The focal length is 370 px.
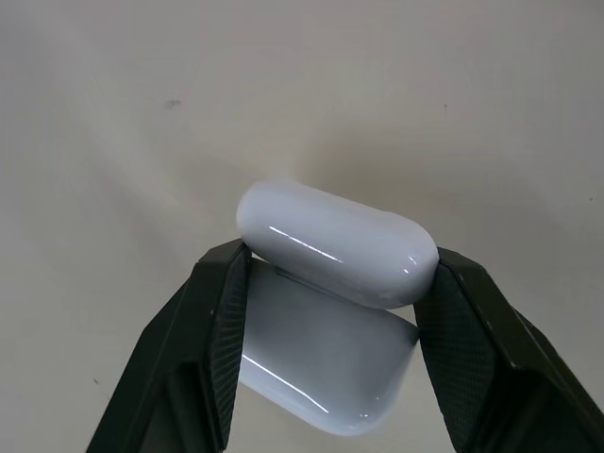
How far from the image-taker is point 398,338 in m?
0.08

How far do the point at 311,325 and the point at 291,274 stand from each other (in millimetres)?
13

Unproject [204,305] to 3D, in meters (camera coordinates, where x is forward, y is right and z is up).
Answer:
(0.067, -0.017, -0.014)

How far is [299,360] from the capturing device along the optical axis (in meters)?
0.08

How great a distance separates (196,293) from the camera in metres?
0.07

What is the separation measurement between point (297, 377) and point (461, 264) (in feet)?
0.14

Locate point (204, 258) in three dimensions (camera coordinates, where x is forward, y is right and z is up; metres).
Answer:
(0.082, -0.021, -0.007)

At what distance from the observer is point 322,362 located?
0.08m

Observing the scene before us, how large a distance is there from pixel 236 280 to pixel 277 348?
20 millimetres

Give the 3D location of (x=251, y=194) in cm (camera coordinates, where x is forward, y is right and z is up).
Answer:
(8.6, -1.1, 0.7)

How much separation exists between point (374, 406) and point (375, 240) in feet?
0.12

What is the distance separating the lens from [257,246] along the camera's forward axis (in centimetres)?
8.6

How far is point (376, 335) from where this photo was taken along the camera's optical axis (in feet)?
0.27

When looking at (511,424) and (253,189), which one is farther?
(253,189)

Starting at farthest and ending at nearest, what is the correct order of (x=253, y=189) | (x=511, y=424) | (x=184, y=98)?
(x=184, y=98) > (x=253, y=189) > (x=511, y=424)

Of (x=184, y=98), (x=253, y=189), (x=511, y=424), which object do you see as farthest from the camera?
(x=184, y=98)

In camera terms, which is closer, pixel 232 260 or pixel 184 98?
pixel 232 260

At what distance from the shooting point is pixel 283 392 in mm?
86

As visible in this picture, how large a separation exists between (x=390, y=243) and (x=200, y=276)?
0.126 feet

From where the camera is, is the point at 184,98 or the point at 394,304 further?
the point at 184,98

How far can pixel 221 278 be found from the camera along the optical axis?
0.07 meters

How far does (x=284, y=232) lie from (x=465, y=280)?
0.04 metres

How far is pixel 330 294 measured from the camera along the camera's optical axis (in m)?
0.09
